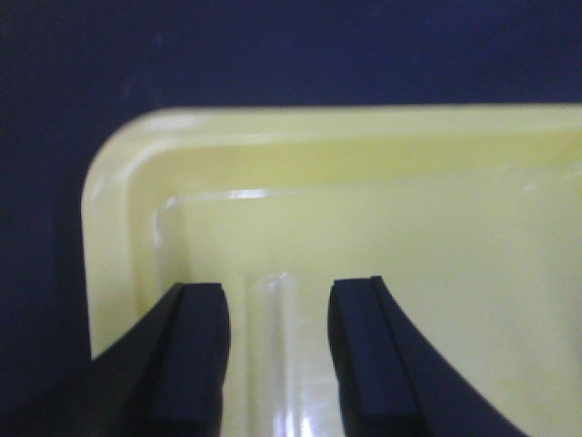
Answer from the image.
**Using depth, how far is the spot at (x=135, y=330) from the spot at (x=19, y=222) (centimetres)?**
11.6

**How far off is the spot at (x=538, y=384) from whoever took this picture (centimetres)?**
22.0

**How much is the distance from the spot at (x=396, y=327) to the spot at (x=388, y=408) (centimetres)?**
2.1

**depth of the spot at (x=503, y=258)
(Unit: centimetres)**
24.1

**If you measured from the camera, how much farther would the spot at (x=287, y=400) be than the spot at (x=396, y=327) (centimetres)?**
8.9

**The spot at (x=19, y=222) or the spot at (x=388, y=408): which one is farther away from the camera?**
spot at (x=19, y=222)

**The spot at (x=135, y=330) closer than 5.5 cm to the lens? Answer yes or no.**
no

